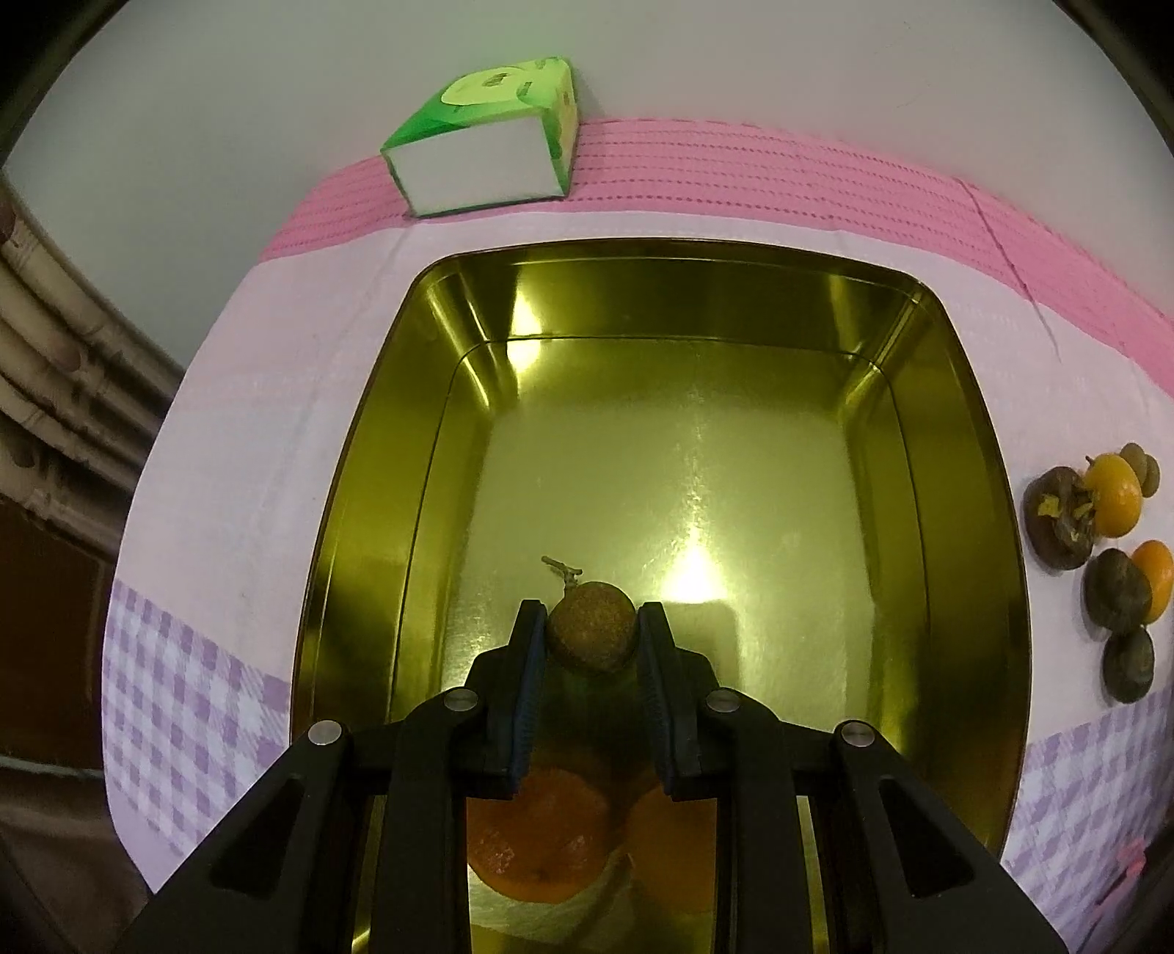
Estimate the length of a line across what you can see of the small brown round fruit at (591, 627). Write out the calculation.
Physical span ≈ 2.4 cm
Edges: (591, 581), (591, 671)
Apparent span = 671 - 581 = 90 px
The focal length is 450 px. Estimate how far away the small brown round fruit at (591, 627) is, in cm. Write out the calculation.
Distance from the camera = focal length * physical span / apparent span = 450 * 2.4 / 90 = 12.0 cm
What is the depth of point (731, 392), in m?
0.152
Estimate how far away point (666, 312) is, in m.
0.149
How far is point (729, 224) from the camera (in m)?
0.191
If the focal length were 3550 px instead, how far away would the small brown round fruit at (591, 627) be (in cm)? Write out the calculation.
Distance from the camera = focal length * physical span / apparent span = 3550 * 2.4 / 90 = 94.7 cm
